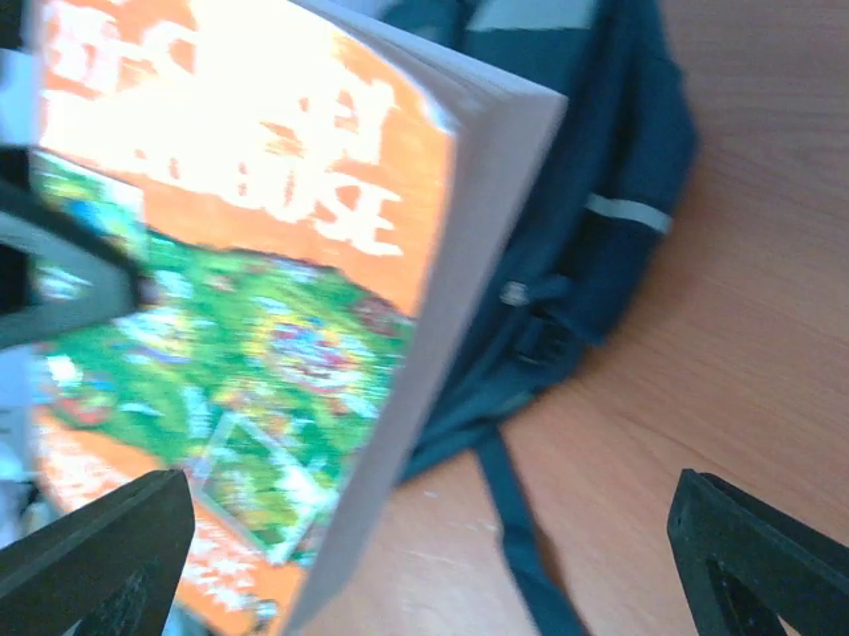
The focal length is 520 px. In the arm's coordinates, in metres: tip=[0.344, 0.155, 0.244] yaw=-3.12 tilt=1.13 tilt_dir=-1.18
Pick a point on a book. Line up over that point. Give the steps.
Book: pixel (340, 270)
Spot straight below the gripper: (718, 587)
Gap right in the image ≈ -0.029 m
Gap up in the image ≈ 0.064 m
Image right, in the arm's axes = (cos(yaw), sin(yaw)) = (cos(-3.12), sin(-3.12)) = (-1.000, -0.022)
Image up, in the arm's axes = (-sin(yaw), cos(yaw)) = (0.022, -1.000)
Move = gap right · image right + gap up · image up = -0.029 · (-1.000, -0.022) + 0.064 · (0.022, -1.000) = (0.030, -0.063) m
Target = tip + move = (0.344, 0.155) + (0.030, -0.063) = (0.374, 0.092) m
Distance to move = √(0.030² + (-0.063)²) = 0.070 m
Lined up before the move (within 0.02 m)? 0.070 ≥ 0.02, so no
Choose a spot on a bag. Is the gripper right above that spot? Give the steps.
Bag: pixel (597, 217)
Spot straight below the gripper: (718, 587)
Gap right in the image ≈ -0.004 m
Gap up in the image ≈ 0.195 m
Image right, in the arm's axes = (cos(yaw), sin(yaw)) = (cos(-3.12), sin(-3.12)) = (-1.000, -0.022)
Image up, in the arm's axes = (-sin(yaw), cos(yaw)) = (0.022, -1.000)
Move = gap right · image right + gap up · image up = -0.004 · (-1.000, -0.022) + 0.195 · (0.022, -1.000) = (0.008, -0.195) m
Target = tip + move = (0.344, 0.155) + (0.008, -0.195) = (0.352, -0.040) m
Distance to move = √(0.008² + (-0.195)²) = 0.195 m
Lined up (within 0.02 m)? 0.195 ≥ 0.02, so no
